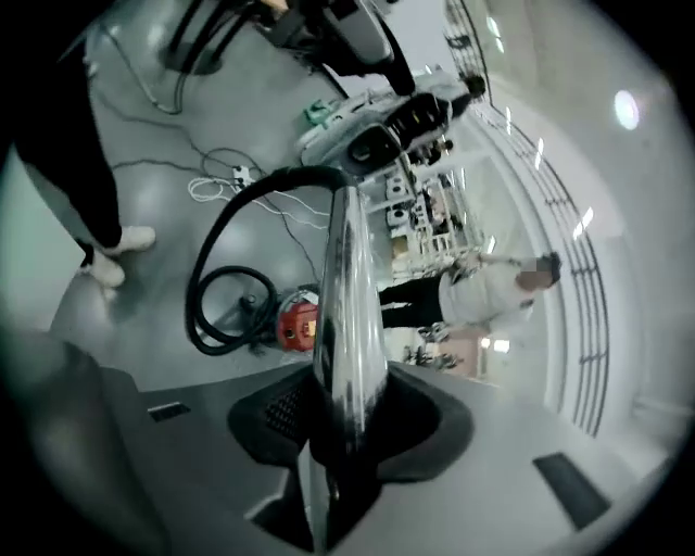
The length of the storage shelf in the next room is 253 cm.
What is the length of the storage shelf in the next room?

253 cm

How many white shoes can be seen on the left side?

Two

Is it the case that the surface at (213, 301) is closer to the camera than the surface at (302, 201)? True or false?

true

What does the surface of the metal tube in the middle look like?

It is smooth and shiny, with streaky reflections along it.

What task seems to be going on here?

A gripper seems to be holding a vacuum cleaner's metal tube, perhaps to vacuum the floor.

